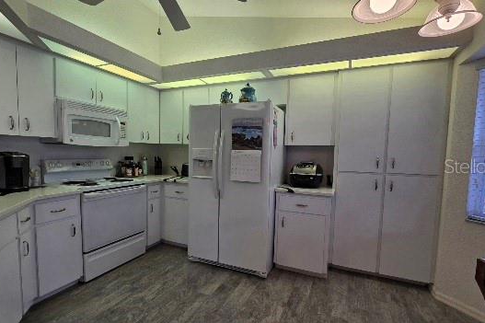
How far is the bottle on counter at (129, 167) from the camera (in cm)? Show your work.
Edge pixels: (128, 156), (131, 177)
Physical size ≈ 30.0 cm
Size in the image = √((131 − 128)² + (177 − 156)²) = 21 px
Focal length ≈ 230 px
Distance = focal length × physical size / size in the image = 230 × 30.0 / 21 = 328.6 cm
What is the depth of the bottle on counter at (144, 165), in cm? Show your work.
Edge pixels: (144, 155), (145, 175)
Physical size ≈ 30.1 cm
Size in the image = √((145 − 144)² + (175 − 155)²) = 20 px
Distance = focal length × physical size / size in the image = 230 × 30.1 / 20 = 346.1 cm
